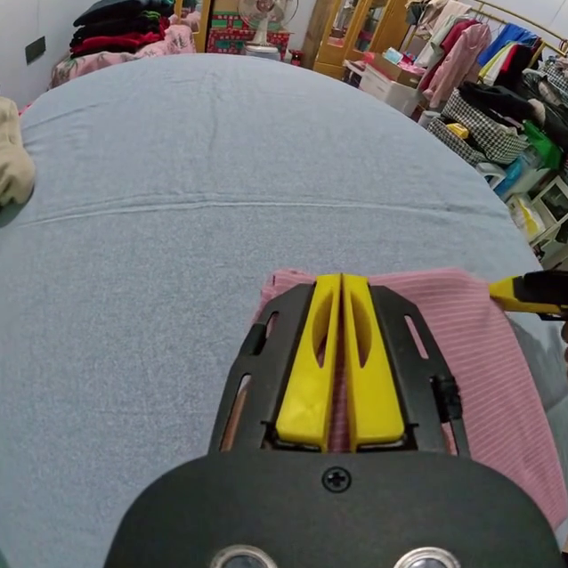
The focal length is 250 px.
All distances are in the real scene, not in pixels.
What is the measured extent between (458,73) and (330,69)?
5.322 ft

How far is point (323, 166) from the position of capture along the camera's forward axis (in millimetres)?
315

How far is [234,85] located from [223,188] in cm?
33.6

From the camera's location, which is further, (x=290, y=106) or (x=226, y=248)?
(x=290, y=106)

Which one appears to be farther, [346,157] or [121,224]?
[346,157]

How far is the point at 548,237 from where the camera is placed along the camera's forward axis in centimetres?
106.4

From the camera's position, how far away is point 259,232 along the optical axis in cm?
24.7

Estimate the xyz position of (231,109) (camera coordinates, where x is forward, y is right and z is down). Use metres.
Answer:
(0.367, -0.102, -0.291)

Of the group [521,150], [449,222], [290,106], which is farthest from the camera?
[521,150]

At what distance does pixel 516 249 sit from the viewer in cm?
31.0

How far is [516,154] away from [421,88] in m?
1.184

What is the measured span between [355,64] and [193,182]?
307.3cm

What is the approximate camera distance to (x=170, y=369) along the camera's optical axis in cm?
17.8

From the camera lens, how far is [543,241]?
3.818ft

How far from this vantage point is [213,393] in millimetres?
174

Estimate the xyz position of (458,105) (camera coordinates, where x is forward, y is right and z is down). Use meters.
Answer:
(0.985, 0.945, -1.048)

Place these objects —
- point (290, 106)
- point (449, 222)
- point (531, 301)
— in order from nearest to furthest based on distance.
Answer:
point (531, 301)
point (449, 222)
point (290, 106)

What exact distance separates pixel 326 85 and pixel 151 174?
47.5 cm

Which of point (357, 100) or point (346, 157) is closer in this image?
point (346, 157)

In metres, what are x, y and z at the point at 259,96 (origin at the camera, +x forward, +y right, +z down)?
(0.404, -0.062, -0.351)

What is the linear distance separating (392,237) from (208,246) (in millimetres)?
199

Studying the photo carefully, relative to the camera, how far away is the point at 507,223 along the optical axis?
0.341 metres

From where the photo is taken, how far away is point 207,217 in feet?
0.813
